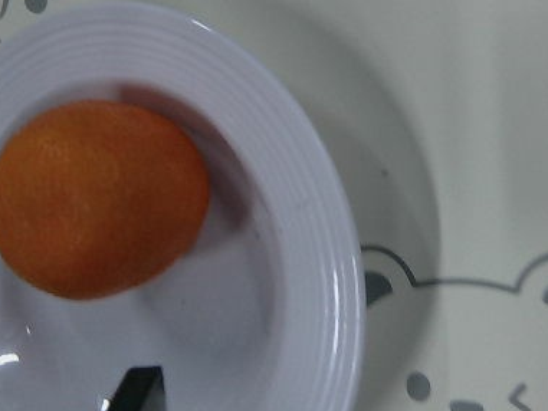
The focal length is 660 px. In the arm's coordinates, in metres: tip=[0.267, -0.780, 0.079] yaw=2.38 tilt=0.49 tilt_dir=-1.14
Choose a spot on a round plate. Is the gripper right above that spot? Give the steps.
Round plate: pixel (249, 325)
Going straight down, the gripper lands at: (455, 321)
Gap right in the image ≈ -0.081 m
Gap up in the image ≈ -0.005 m
Image right, in the arm's axes = (cos(yaw), sin(yaw)) = (cos(2.38), sin(2.38)) = (-0.724, 0.690)
Image up, in the arm's axes = (-sin(yaw), cos(yaw)) = (-0.690, -0.724)
Move = gap right · image right + gap up · image up = -0.081 · (-0.724, 0.690) + (-0.005) · (-0.690, -0.724) = (0.062, -0.052) m
Goal = tip + move = (0.267, -0.780) + (0.062, -0.052) = (0.329, -0.832) m
Length of the move = √(0.062² + (-0.052)²) = 0.081 m
Lined up (within 0.02 m)? 0.081 ≥ 0.02, so no
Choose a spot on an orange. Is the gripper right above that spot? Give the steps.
Orange: pixel (99, 187)
Going straight down, the gripper lands at: (455, 321)
Gap right in the image ≈ -0.098 m
Gap up in the image ≈ 0.049 m
Image right, in the arm's axes = (cos(yaw), sin(yaw)) = (cos(2.38), sin(2.38)) = (-0.724, 0.690)
Image up, in the arm's axes = (-sin(yaw), cos(yaw)) = (-0.690, -0.724)
Move = gap right · image right + gap up · image up = -0.098 · (-0.724, 0.690) + 0.049 · (-0.690, -0.724) = (0.037, -0.103) m
Goal = tip + move = (0.267, -0.780) + (0.037, -0.103) = (0.304, -0.883) m
Length of the move = √(0.037² + (-0.103)²) = 0.109 m
Lined up (within 0.02 m)? 0.109 ≥ 0.02, so no
